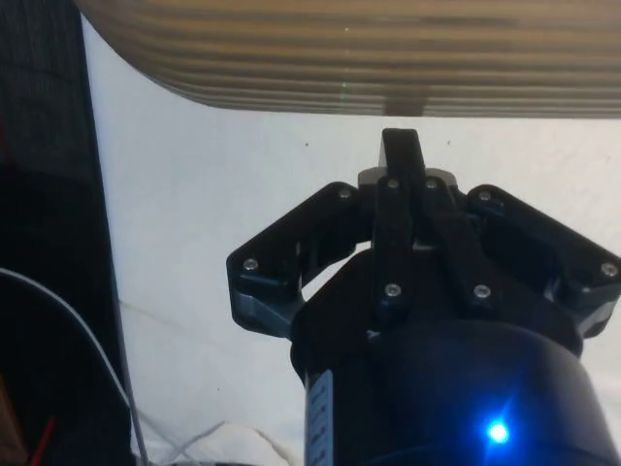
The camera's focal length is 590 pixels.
Measure the straight-line distance from pixel [280, 196] to pixel [604, 199]. Answer in m. 0.276
distance from camera to pixel [280, 196]? Answer in m. 0.536
What's the length of the vector from pixel [252, 356] to pixel [109, 125]? Answer in m. 0.328
what depth is pixel [252, 356] at
Answer in m. 0.710
Can you tell how far pixel [43, 189] is from the camera? Answer in m. 1.627
Depth estimate for pixel [604, 199], please. Answer in m. 0.501
how far away is pixel [330, 118] from the camera in this shot
Answer in m. 0.477
What's the distance between pixel [41, 399] and pixel [330, 118]? Answer in m. 0.923
